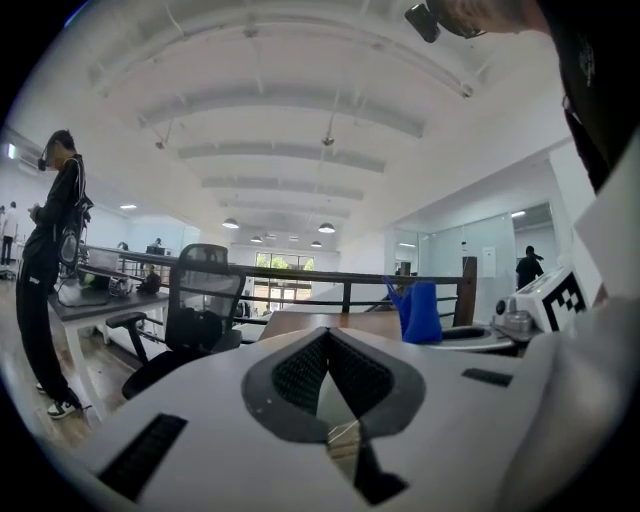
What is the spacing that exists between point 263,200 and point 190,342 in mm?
5100

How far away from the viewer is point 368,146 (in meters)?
2.711

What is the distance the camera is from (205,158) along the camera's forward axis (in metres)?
2.824

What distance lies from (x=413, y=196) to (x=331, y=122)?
1.843 meters

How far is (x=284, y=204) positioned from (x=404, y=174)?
3.991 metres

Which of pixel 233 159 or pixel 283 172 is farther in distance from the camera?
pixel 283 172

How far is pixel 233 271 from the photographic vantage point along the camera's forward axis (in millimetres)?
849

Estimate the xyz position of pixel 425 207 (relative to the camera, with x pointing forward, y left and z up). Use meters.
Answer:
(2.172, -1.720, 0.826)

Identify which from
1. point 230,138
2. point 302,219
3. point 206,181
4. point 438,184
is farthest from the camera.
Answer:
point 302,219

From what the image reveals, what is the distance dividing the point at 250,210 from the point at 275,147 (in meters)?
3.013

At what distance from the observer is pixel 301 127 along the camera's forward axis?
92.58 inches

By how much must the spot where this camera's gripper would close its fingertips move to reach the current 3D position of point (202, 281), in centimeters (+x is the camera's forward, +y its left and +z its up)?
(66.8, 73.1, -9.5)

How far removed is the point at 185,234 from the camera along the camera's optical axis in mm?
4007

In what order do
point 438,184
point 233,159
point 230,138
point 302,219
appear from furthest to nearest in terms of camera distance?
1. point 302,219
2. point 233,159
3. point 230,138
4. point 438,184

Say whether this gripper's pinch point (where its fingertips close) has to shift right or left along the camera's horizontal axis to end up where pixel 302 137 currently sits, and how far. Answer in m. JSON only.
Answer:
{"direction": "left", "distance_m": 0.402}

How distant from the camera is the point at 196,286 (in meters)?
0.756

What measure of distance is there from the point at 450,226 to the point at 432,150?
7.635ft

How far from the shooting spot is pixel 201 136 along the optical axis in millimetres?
2214

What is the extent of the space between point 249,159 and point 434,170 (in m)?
3.882

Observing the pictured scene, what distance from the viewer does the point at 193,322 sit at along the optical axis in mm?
690

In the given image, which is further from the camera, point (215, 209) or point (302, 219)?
point (302, 219)

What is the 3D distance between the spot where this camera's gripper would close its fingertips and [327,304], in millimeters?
1021

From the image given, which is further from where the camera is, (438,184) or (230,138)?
(230,138)

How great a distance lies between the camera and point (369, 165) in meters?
3.272

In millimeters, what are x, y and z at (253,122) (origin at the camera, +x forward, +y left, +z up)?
(2151, 1281, 2533)

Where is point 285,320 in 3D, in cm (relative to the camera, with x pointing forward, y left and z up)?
(80.0, 20.2, -35.5)

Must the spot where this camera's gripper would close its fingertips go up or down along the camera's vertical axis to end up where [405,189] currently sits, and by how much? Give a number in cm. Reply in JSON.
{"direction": "up", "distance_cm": 137.6}
